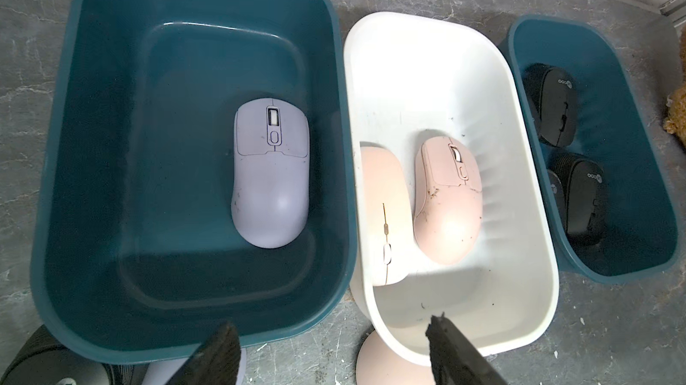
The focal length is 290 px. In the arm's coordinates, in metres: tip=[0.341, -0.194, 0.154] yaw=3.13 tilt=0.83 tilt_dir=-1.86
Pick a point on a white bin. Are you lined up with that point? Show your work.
White bin: pixel (429, 74)
Spot straight below the gripper: (297, 315)
Gap right in the picture ~ 0.134 m
Gap up in the picture ~ 0.205 m
Picture right, in the arm's axes = (cos(yaw), sin(yaw)) = (cos(3.13), sin(3.13)) = (-1.000, 0.012)
Picture up, in the arm's axes = (-sin(yaw), cos(yaw)) = (-0.012, -1.000)
Move = gap right * picture right + gap up * picture up = 0.134 * (-1.000, 0.012) + 0.205 * (-0.012, -1.000) = (-0.136, -0.203) m
Target = tip + move = (0.341, -0.194) + (-0.136, -0.203) = (0.205, -0.397) m
Length of the move = sqrt((-0.136)**2 + (-0.203)**2) = 0.244 m
Lined up (within 0.02 m)? 0.244 >= 0.02, so no
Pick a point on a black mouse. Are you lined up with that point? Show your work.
Black mouse: pixel (549, 85)
Spot straight below the gripper: (297, 315)
Gap right in the picture ~ 0.283 m
Gap up in the picture ~ 0.214 m
Picture right, in the arm's axes = (cos(yaw), sin(yaw)) = (cos(3.13), sin(3.13)) = (-1.000, 0.012)
Picture up, in the arm's axes = (-sin(yaw), cos(yaw)) = (-0.012, -1.000)
Move = gap right * picture right + gap up * picture up = 0.283 * (-1.000, 0.012) + 0.214 * (-0.012, -1.000) = (-0.286, -0.211) m
Target = tip + move = (0.341, -0.194) + (-0.286, -0.211) = (0.055, -0.405) m
Length of the move = sqrt((-0.286)**2 + (-0.211)**2) = 0.355 m
Lined up (within 0.02 m)? 0.355 >= 0.02, so no
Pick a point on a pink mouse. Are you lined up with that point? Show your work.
Pink mouse: pixel (449, 183)
Spot straight below the gripper: (297, 315)
Gap right in the picture ~ 0.131 m
Gap up in the picture ~ 0.092 m
Picture right, in the arm's axes = (cos(yaw), sin(yaw)) = (cos(3.13), sin(3.13)) = (-1.000, 0.012)
Picture up, in the arm's axes = (-sin(yaw), cos(yaw)) = (-0.012, -1.000)
Move = gap right * picture right + gap up * picture up = 0.131 * (-1.000, 0.012) + 0.092 * (-0.012, -1.000) = (-0.132, -0.090) m
Target = tip + move = (0.341, -0.194) + (-0.132, -0.090) = (0.209, -0.284) m
Length of the move = sqrt((-0.132)**2 + (-0.090)**2) = 0.160 m
Lined up (within 0.02 m)? 0.160 >= 0.02, so no
